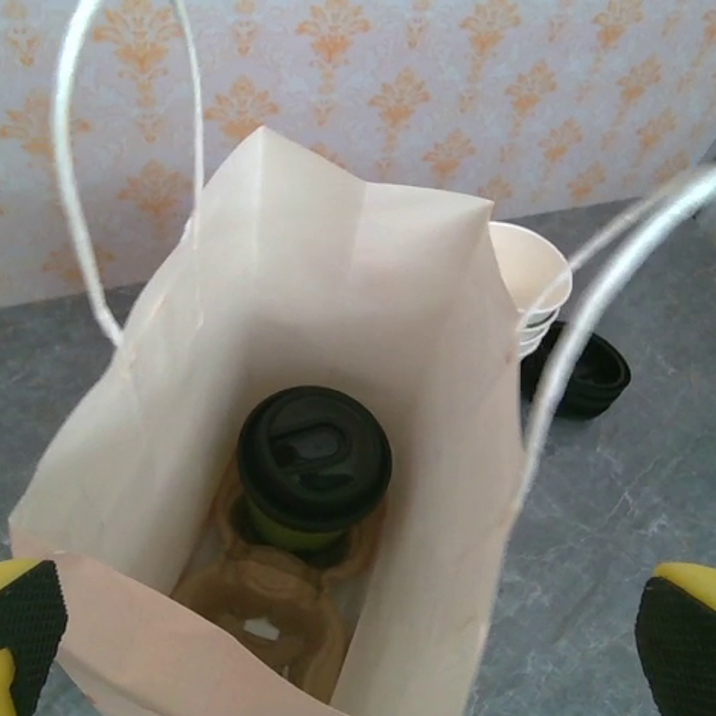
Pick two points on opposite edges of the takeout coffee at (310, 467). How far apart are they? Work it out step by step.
True size ≈ 8.3 cm
Endpoints: (240, 477), (390, 456)
Size in the image = sqrt((390 - 240)^2 + (477 - 456)^2) = 151 px
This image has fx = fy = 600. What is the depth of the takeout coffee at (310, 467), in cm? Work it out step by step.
Distance = focal length * true size / size in the image = 600 * 8.3 / 151 = 33.0 cm
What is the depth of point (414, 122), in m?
0.55
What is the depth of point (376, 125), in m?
0.53
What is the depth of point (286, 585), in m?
0.36
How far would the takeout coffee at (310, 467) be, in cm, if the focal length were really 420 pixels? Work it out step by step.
Distance = focal length * true size / size in the image = 420 * 8.3 / 151 = 23.1 cm
